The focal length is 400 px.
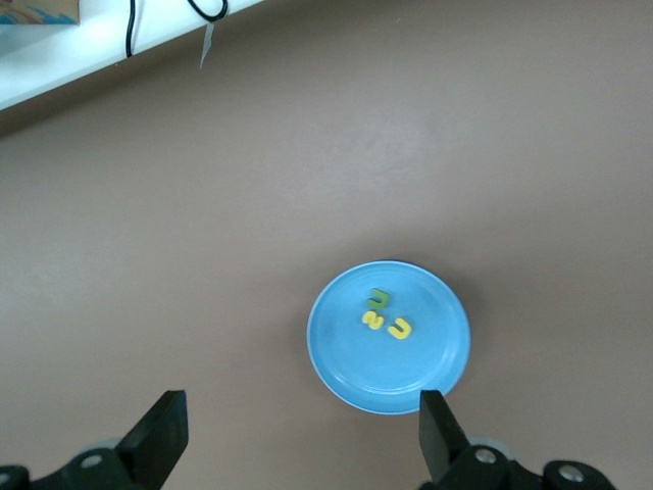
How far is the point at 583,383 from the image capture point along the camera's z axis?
484mm

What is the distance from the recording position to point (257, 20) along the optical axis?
1.573ft

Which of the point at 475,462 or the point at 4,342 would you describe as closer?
the point at 475,462

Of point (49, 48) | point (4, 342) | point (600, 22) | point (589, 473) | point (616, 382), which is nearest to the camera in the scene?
point (589, 473)

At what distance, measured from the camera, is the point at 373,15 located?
460 mm

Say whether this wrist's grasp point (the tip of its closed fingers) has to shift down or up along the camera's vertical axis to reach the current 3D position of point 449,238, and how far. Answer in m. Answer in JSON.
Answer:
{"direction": "up", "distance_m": 0.076}

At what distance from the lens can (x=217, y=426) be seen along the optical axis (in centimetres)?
55.8

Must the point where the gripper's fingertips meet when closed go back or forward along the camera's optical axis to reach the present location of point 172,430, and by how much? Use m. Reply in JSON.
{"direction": "back", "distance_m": 0.028}

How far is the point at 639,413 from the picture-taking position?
480 millimetres

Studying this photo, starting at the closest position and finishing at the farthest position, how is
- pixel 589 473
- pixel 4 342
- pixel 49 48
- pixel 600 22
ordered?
pixel 589 473 < pixel 600 22 < pixel 49 48 < pixel 4 342

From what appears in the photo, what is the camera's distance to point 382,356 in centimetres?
50.6

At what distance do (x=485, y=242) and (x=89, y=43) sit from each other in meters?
0.567

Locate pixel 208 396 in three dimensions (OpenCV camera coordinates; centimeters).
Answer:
(-17.0, 20.7, 55.4)

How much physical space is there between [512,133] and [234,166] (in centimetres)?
34.0

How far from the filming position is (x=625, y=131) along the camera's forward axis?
44.1 cm

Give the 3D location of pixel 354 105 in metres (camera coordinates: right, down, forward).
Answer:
(0.030, -0.174, 0.476)

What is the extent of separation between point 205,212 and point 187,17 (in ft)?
0.800

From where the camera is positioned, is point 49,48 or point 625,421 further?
point 49,48

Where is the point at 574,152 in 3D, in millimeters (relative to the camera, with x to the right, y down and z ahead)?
(282, -112, 450)

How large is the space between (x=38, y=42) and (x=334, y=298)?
20.30 inches

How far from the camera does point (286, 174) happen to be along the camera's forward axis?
0.498 meters

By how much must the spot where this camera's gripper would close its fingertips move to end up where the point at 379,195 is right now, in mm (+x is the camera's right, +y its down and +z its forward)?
(71, -129, 322)

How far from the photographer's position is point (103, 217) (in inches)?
21.25

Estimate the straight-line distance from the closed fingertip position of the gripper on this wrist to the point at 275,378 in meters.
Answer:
0.394

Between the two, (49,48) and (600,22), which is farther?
(49,48)

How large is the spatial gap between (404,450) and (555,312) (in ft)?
0.866

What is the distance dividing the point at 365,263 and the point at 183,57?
0.349 meters
